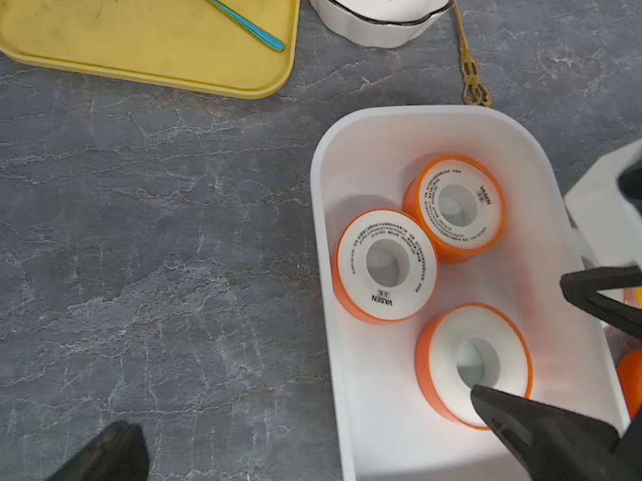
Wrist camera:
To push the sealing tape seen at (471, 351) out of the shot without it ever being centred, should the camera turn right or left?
Left
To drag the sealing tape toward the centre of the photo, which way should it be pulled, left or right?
Left
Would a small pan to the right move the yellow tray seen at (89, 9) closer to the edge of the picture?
Yes
